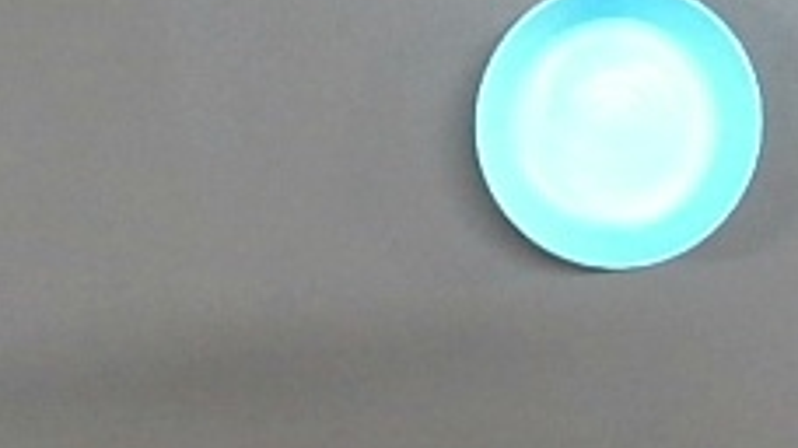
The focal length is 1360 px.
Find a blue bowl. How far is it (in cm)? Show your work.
Pixel: (621, 127)
Endpoints: (474, 126), (764, 126)
Span in pixels = 764 − 474 = 290 px
Actual span ≈ 12.6 cm
Distance from the camera = focal length × actual span ÷ span in pixels = 1360 × 12.6 ÷ 290 = 59.1 cm
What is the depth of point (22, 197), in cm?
62.4
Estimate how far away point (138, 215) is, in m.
0.624
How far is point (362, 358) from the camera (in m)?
0.634
